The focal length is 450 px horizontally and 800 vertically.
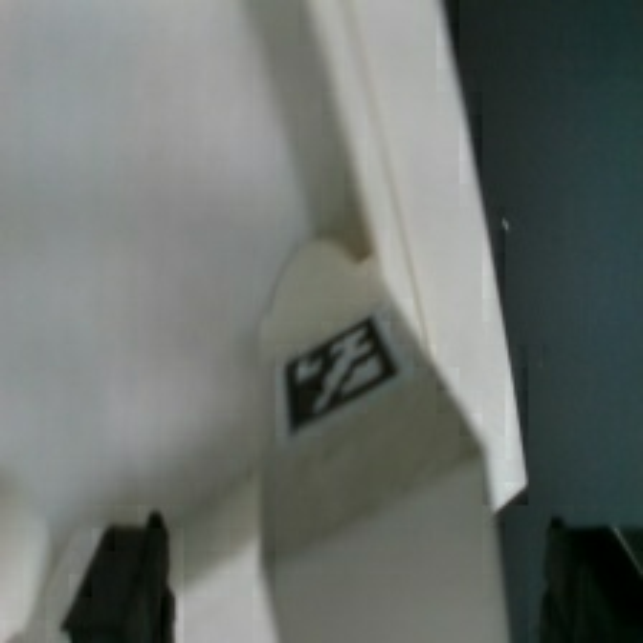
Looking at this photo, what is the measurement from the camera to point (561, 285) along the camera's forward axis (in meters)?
0.160

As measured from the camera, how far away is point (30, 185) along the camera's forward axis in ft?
0.426

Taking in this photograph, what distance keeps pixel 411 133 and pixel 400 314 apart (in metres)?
0.034

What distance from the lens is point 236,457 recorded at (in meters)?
0.152

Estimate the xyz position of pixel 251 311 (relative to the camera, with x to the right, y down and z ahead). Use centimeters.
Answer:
(-2.4, -0.1, 14.4)

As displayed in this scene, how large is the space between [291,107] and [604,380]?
128mm

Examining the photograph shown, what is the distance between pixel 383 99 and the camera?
0.113 meters

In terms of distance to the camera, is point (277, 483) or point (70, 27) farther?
point (70, 27)

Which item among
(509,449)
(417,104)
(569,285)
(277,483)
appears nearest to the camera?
(277,483)

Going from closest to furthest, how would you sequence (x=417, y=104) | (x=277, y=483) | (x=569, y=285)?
1. (x=277, y=483)
2. (x=417, y=104)
3. (x=569, y=285)

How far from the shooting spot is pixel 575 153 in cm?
15.3

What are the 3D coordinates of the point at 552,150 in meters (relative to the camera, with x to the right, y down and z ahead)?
(0.075, -0.031, 0.152)

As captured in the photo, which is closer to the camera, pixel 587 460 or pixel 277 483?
pixel 277 483

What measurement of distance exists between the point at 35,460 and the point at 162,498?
0.127 ft

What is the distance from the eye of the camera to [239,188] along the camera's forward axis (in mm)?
137

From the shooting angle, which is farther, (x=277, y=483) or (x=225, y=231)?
(x=225, y=231)

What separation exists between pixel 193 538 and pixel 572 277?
5.45 inches

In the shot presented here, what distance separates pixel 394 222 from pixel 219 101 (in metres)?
0.055

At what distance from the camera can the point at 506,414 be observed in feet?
0.434

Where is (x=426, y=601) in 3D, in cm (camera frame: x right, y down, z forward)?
(1.4, 2.2, 6.3)

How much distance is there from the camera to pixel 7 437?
14.1 centimetres

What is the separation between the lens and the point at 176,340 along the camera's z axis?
14.3 cm

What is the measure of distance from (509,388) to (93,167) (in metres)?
0.125
